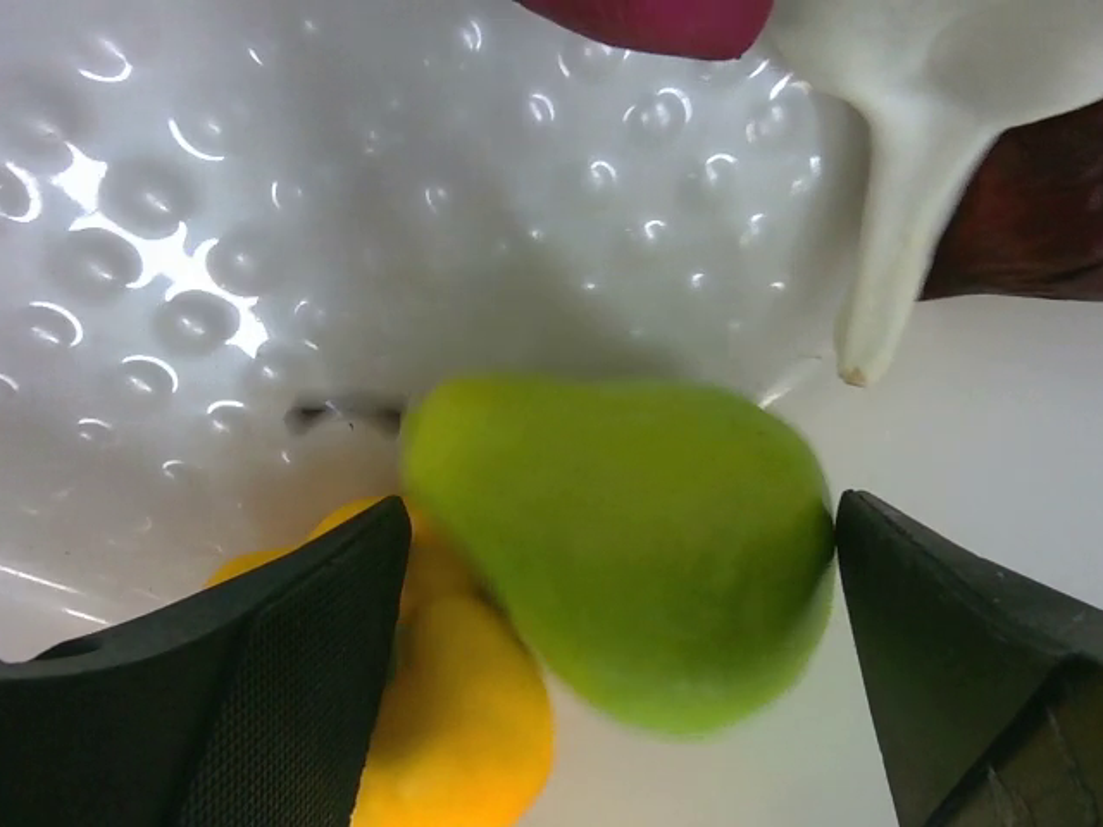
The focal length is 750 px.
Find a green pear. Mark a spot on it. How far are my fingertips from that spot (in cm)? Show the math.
Where the fingertips would meet: at (627, 510), depth: about 14.9 cm
Green pear: at (628, 495), depth: about 13.0 cm
Forward = object depth - fingertip depth = 13.0 - 14.9 = -1.9 cm
Right of the fingertips: about 0.0 cm
Down from the fingertips: about -0.5 cm
Straight-line distance = sqrt(forward^2 + right^2 + down^2) = sqrt((-1.9)^2 + 0.0^2 + (-0.5)^2) = 2.0 cm
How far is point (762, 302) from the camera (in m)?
0.180
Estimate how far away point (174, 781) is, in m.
0.070
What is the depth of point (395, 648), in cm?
13.6
